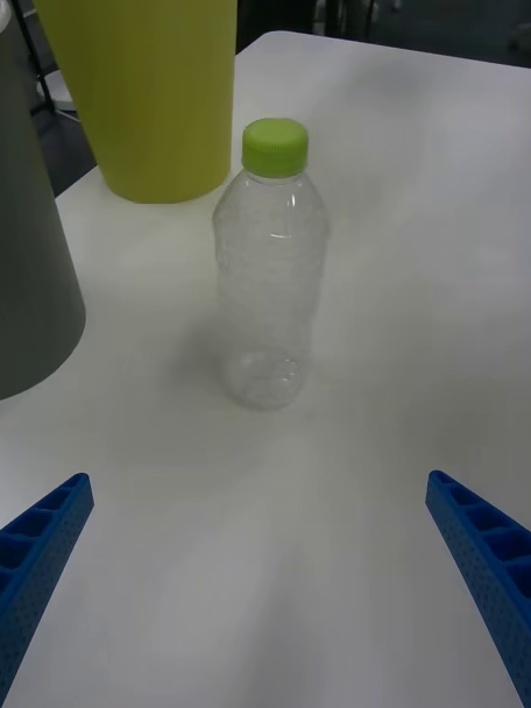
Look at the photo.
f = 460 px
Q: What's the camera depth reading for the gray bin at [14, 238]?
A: 28.3 cm.
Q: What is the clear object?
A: It is an empty plastic bottle with a green cap.
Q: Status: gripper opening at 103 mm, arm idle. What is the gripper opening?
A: The gripper opening is 103 mm.
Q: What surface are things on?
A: They are on a smooth white tabletop.
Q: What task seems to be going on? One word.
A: Grasping
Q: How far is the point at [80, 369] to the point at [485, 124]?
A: 64.4 cm.
